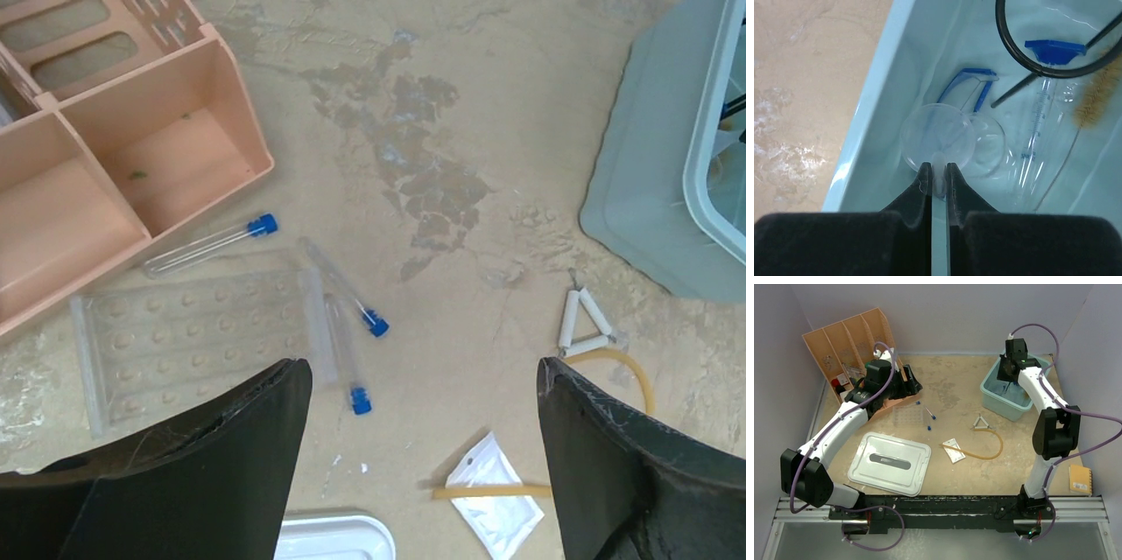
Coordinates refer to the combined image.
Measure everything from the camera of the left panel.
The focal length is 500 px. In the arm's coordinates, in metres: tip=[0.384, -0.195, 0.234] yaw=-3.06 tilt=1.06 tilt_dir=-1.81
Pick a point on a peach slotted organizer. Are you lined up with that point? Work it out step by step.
Peach slotted organizer: at (121, 152)
Where the gripper would land, going straight down: (277, 363)
Offset right in the picture ~ -0.099 m
Offset up in the picture ~ 0.126 m
Picture right, in the arm's axes = (cos(yaw), sin(yaw)) = (cos(-3.06), sin(-3.06)) = (-0.997, -0.082)
Picture up, in the arm's axes = (-sin(yaw), cos(yaw)) = (0.082, -0.997)
Move = offset right * picture right + offset up * picture up = -0.099 * (-0.997, -0.082) + 0.126 * (0.082, -0.997) = (0.109, -0.118) m
Goal = tip + move = (0.384, -0.195) + (0.109, -0.118) = (0.493, -0.313) m
Distance to move = sqrt(0.109**2 + (-0.118)**2) = 0.161 m
Lined up (within 0.02 m)? 0.161 >= 0.02, so no
